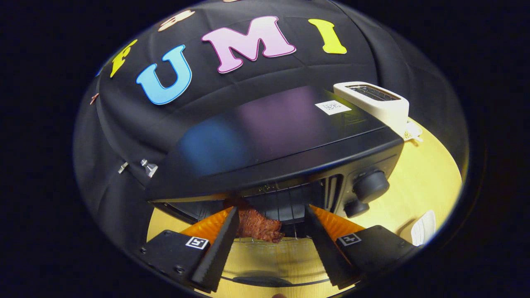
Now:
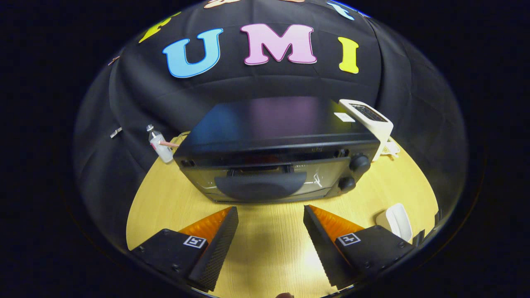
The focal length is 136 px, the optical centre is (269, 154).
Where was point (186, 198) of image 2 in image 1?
hidden
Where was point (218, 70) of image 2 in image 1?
[196, 87]
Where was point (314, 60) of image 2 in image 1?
[292, 49]
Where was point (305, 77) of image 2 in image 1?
[291, 69]
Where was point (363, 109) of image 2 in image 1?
[365, 89]
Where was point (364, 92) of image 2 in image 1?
[362, 71]
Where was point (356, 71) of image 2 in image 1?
[344, 51]
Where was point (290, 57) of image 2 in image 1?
[264, 53]
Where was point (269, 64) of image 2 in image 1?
[245, 67]
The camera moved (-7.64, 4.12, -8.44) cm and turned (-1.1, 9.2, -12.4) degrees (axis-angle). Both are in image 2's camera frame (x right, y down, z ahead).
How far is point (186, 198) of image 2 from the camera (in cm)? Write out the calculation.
Match in image 1: hidden, so can't triangulate
Depth by eye ~ 31.8 cm
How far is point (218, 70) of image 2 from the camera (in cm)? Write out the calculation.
Match in image 1: (196, 87)
Lens distortion: too large to triangulate
Depth by eye ~ 50.5 cm
